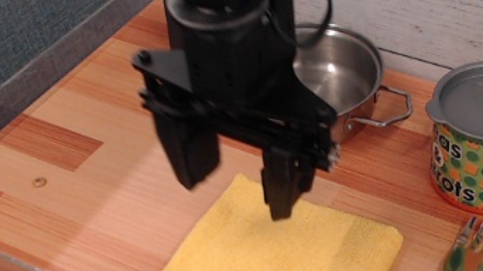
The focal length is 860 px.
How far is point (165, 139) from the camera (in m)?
0.403
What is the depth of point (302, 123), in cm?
37.2
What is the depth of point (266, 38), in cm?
36.3
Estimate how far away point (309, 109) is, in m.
0.361
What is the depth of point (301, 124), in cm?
37.1
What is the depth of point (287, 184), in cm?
38.0
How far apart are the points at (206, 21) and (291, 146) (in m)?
0.066
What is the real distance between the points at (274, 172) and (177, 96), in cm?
5.9
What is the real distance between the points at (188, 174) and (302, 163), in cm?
6.7
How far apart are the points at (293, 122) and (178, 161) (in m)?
0.071
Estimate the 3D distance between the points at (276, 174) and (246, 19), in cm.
7.4
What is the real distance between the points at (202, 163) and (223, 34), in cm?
9.7
